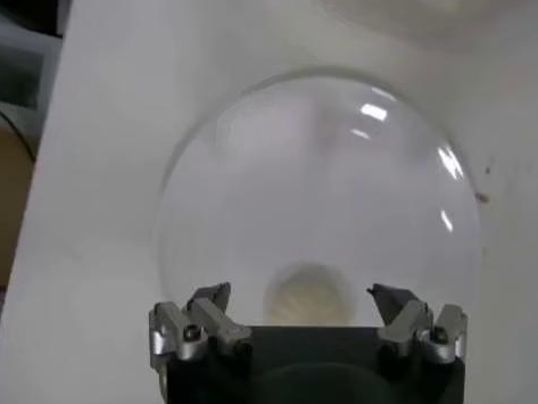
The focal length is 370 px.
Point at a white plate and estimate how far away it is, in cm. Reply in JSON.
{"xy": [317, 179], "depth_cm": 37.1}
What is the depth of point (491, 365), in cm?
39.7
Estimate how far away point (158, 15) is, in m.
0.359
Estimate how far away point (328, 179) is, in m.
0.372
